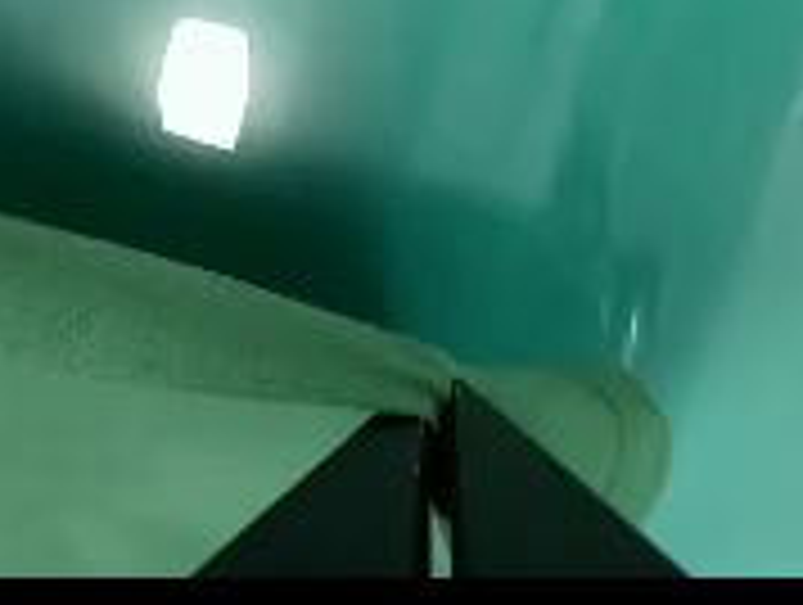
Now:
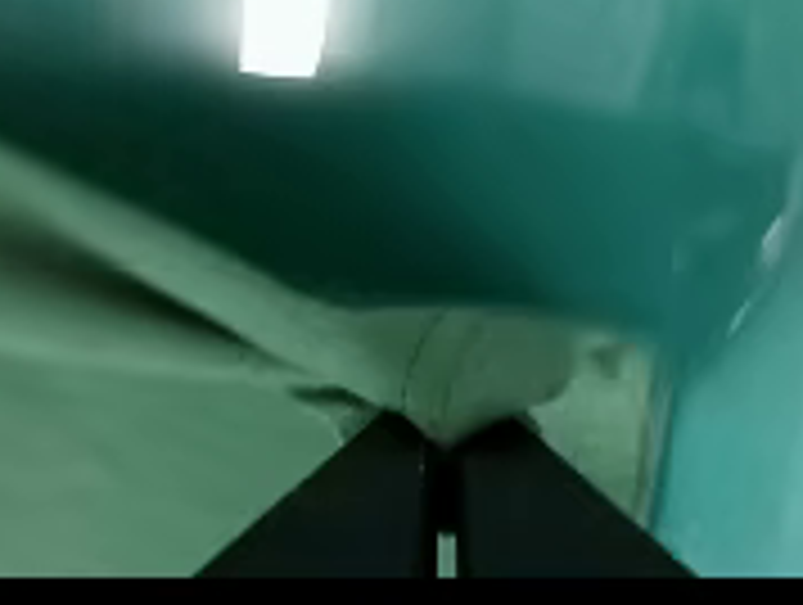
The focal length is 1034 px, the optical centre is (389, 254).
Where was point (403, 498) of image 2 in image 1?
on the gripper
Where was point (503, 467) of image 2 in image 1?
on the gripper
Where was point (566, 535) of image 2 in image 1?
on the gripper
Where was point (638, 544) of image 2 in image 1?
on the gripper
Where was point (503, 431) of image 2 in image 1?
on the gripper
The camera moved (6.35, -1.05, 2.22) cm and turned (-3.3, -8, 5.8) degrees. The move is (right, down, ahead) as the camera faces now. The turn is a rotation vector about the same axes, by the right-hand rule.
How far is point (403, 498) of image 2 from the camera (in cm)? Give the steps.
Same point in image 1: it moves with the camera, so can't triangulate
Depth ≈ 12.2 cm
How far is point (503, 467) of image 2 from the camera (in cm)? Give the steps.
Same point in image 1: it moves with the camera, so can't triangulate
Depth ≈ 13.4 cm
